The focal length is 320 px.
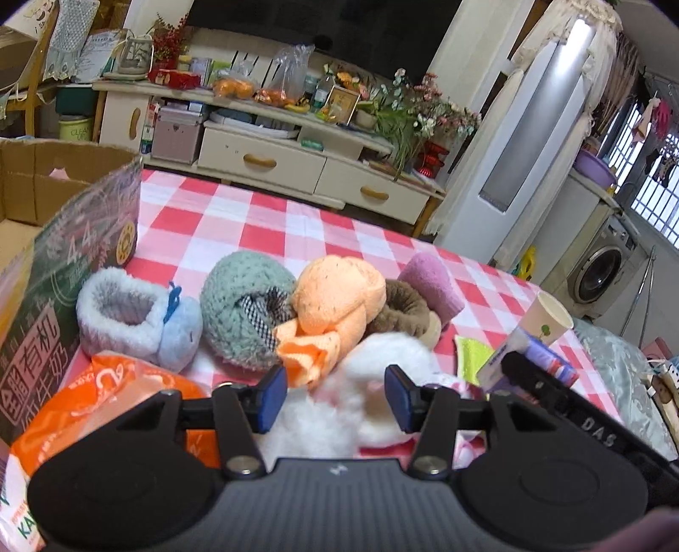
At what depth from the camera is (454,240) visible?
146.4 cm

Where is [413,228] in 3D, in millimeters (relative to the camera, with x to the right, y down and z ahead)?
(377, -349, 1541)

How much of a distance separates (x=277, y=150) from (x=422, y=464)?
1.301 metres

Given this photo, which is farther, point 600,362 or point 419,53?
point 419,53

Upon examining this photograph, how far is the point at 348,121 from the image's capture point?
1215mm

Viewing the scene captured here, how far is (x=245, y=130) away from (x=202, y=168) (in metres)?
0.240

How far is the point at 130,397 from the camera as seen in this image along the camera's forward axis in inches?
4.09

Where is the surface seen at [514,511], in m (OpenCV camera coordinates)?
(0.035, 0.042, 0.044)

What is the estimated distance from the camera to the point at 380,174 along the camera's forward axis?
4.261 feet

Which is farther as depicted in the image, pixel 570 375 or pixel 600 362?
pixel 600 362

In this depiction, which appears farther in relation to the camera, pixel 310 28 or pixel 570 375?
pixel 310 28

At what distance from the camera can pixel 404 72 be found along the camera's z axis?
1161 mm

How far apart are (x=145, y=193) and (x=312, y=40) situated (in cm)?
125.0

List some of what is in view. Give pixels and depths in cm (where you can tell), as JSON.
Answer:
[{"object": "grey-blue fuzzy slipper", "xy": [136, 314], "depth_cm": 18.8}, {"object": "brown fuzzy ring", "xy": [399, 310]}, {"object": "open cardboard box", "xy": [72, 238], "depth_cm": 13.2}, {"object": "pink mitt", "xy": [433, 285], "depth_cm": 28.6}, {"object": "orange plastic packet", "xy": [98, 404], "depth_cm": 10.4}]

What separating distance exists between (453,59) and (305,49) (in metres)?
0.775

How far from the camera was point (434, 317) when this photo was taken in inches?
11.15

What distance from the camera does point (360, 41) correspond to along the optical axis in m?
1.082

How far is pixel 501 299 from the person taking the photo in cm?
48.4
